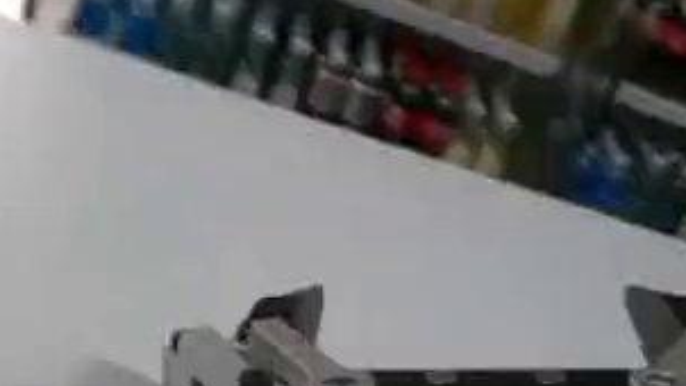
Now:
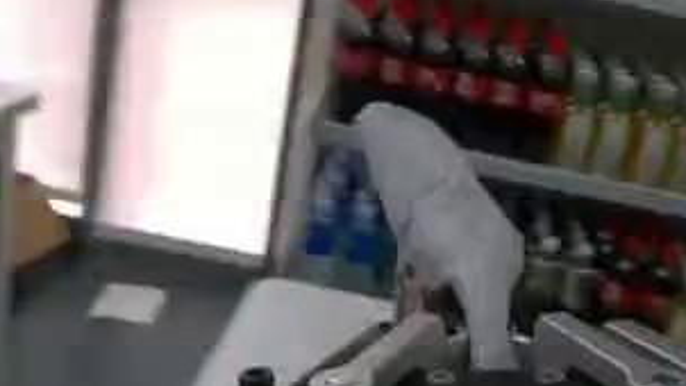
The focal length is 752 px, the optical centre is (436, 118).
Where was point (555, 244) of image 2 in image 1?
[344, 59]
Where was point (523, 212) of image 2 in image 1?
[318, 23]
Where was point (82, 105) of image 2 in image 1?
out of view
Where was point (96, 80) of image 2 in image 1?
out of view
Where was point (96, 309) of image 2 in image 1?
out of view
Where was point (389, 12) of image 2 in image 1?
out of view
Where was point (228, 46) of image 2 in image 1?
out of view
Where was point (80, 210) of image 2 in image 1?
out of view
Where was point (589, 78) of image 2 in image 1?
out of view
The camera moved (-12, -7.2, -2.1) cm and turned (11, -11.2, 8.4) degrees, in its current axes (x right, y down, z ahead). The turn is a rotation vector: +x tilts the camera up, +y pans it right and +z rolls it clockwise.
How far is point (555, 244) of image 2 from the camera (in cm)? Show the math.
Match in image 1: (344, 59)
Lens distortion: small
Corrected for the turn = (344, 59) rotated by (-11, 11.2, -8.4) degrees = (494, 207)
Parallax in x = 494 - 555 = -61 px
Pixels from centre = 494 - 436 = 58 px
Depth = (focal length * move right - pixels from centre * move ahead) / parallax = (752 * (-12) - 58 * (-2.1)) / (-61) = (-9024 - (-121.8)) / (-61) = -8902.2 / (-61) = 145.9 cm
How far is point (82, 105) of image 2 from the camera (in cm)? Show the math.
Match in image 1: out of view, so can't triangulate
Depth ≈ 200.9 cm
